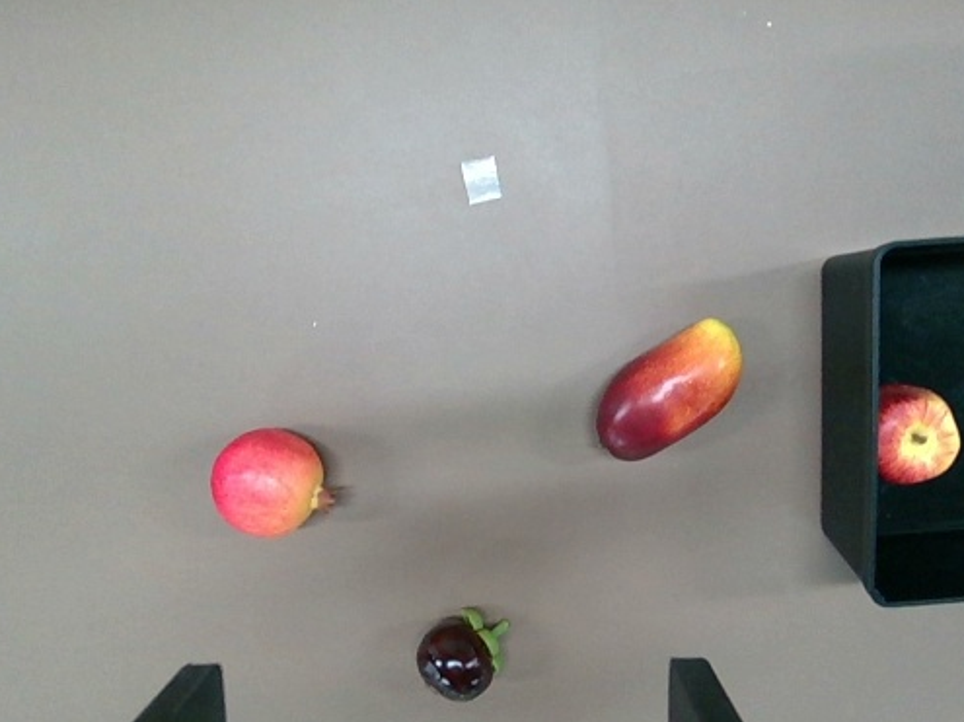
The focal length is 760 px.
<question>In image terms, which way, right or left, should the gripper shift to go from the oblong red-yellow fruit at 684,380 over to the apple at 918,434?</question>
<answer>right</answer>
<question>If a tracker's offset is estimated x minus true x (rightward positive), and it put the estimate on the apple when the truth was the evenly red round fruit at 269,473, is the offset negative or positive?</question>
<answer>positive</answer>
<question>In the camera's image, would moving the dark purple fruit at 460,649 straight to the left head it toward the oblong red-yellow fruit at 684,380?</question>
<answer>no</answer>
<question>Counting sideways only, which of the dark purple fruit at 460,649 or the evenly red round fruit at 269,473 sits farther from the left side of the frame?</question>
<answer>the dark purple fruit</answer>
